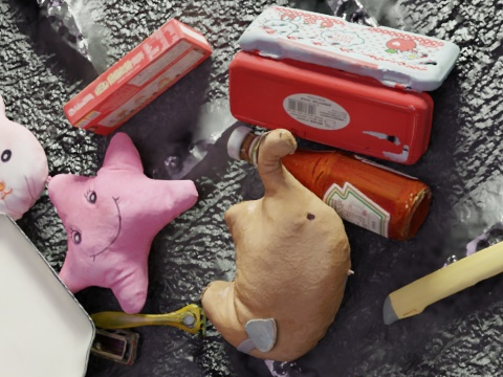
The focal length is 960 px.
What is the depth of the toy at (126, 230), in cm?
103.3
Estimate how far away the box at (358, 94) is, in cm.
92.7
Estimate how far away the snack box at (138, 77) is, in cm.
100.4
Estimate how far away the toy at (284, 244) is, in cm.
92.4
